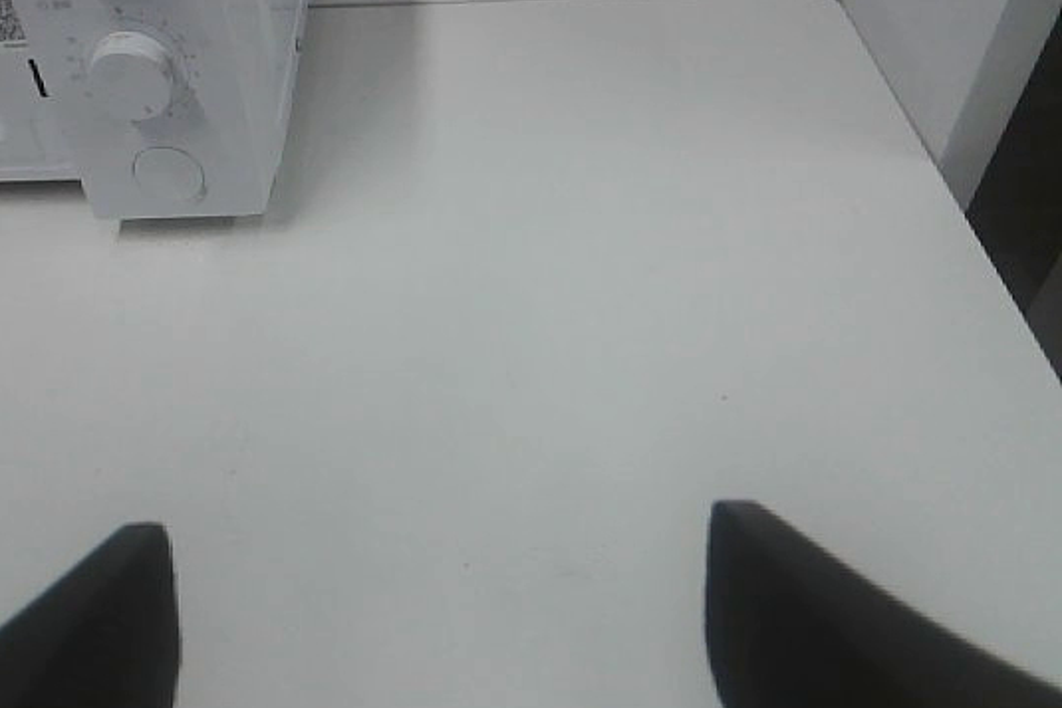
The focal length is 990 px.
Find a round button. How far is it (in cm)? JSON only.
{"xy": [171, 173], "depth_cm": 49.1}
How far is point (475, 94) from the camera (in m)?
0.597
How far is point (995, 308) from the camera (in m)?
0.469
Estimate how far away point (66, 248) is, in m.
0.504
